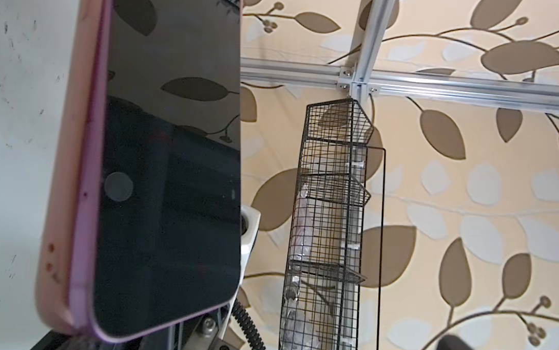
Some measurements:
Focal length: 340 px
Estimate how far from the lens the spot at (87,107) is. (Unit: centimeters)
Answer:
Close to 8.8 centimeters.
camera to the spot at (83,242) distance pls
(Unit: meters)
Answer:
The spot at (83,242) sits about 0.083 meters away.
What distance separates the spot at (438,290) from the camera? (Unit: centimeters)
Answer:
Looks like 60.7 centimeters.
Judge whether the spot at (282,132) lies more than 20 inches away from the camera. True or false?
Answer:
True.
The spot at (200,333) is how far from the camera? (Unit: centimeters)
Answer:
Roughly 17.8 centimeters from the viewpoint.
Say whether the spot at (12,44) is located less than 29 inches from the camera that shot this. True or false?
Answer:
True.
